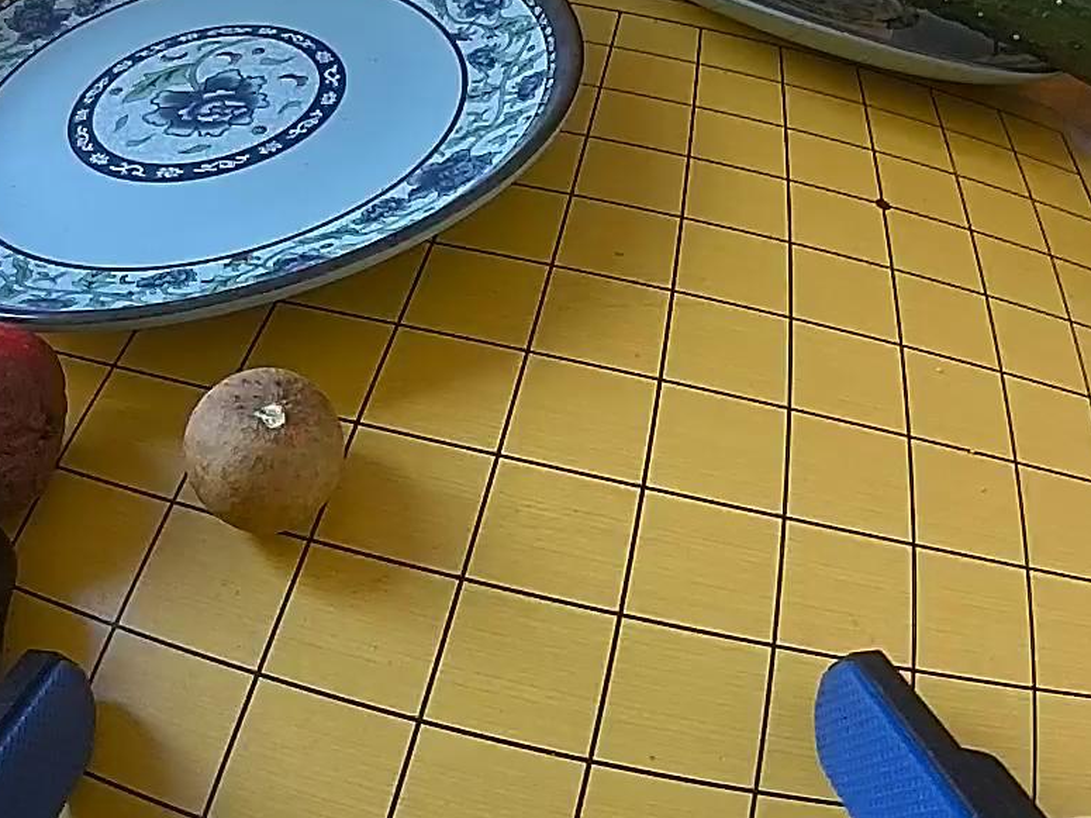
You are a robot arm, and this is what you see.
If the robot picked up the small tan fruit at (262, 441), which way would it have to carry it in the image to reach the blue patterned plate at (209, 111), down or up? -> Up
In this gripper camera view, is the small tan fruit at (262, 441) too wide to fit between fingers that open to 0.93 cm? Yes or no? -> Yes
To be horizontally centred in the wrist-camera photo, does the blue patterned plate at (209, 111) need to move right or left? -> Right
to bring the blue patterned plate at (209, 111) to the small tan fruit at (262, 441), closer to camera or farther from camera? -> Closer
